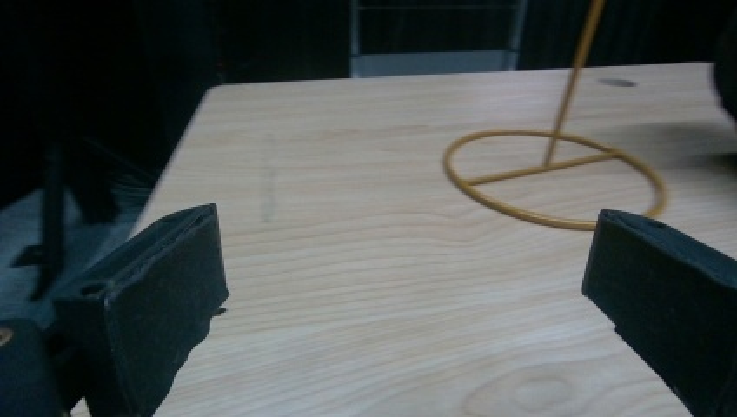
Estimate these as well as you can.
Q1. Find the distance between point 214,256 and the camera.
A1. Approximately 8.5 cm.

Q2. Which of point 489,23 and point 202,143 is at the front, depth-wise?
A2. Point 202,143.

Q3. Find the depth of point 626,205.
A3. Approximately 25.7 cm.

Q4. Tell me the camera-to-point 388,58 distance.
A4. Approximately 171.0 cm.

